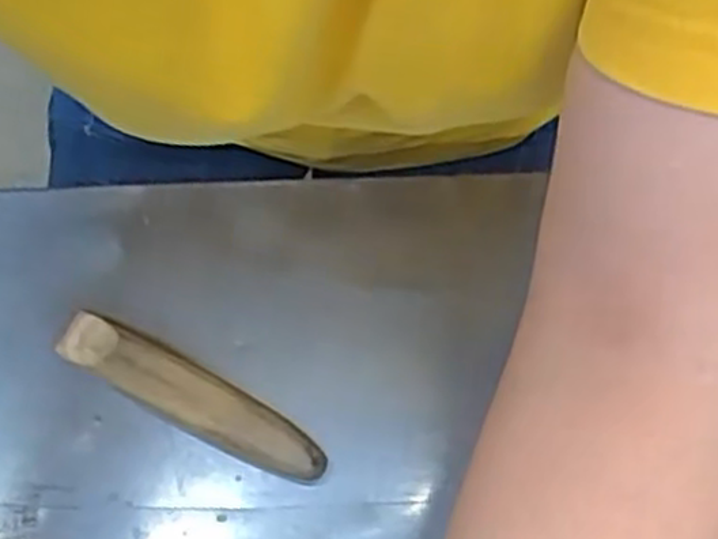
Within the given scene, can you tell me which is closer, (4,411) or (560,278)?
(560,278)

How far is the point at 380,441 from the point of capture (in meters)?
0.440

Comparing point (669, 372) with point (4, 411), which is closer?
point (669, 372)

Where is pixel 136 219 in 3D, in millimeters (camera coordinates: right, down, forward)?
(-111, -25, 479)

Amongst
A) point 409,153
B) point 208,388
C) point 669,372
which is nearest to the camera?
point 669,372

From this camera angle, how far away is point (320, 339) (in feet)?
1.487

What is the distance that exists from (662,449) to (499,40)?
12.2 cm

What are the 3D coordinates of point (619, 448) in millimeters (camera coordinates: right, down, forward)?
(67, 46, 249)

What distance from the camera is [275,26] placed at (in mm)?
289

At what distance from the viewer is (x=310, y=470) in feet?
1.375

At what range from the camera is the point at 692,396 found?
0.800ft

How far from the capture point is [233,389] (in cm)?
43.0

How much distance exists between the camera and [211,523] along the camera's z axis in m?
0.423

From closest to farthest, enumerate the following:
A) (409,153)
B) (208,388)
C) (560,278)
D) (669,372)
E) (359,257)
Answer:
(669,372) → (560,278) → (208,388) → (359,257) → (409,153)

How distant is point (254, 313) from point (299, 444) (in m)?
0.069

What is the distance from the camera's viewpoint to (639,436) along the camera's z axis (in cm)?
24.7

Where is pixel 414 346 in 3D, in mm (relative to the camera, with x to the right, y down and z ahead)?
(26, 36, 455)

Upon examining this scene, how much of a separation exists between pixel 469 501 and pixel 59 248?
0.273 m

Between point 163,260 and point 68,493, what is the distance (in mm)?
117

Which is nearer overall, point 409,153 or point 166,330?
point 166,330

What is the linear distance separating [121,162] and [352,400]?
21.5 cm

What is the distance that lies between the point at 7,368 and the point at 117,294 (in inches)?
2.39

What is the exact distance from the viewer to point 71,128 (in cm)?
59.3
